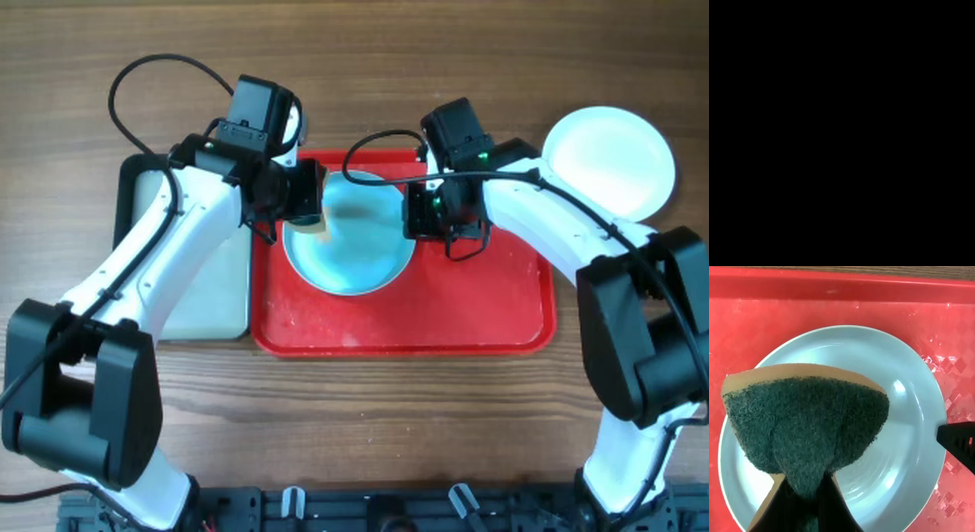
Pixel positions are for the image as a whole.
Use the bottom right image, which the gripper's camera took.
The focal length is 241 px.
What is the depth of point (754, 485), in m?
0.183
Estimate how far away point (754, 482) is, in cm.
18.3
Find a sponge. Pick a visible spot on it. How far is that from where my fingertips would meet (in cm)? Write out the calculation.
Where the fingertips would meet: at (806, 484), depth: about 9.5 cm
Sponge: at (805, 424), depth: about 7.8 cm
Ahead = object depth - fingertip depth = 7.8 - 9.5 = -1.7 cm
Right of the fingertips: about 0.0 cm
Down from the fingertips: about -2.6 cm
Total distance = sqrt(ahead^2 + right^2 + down^2) = sqrt((-1.7)^2 + 0.0^2 + (-2.6)^2) = 3.1 cm
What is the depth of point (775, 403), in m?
0.076
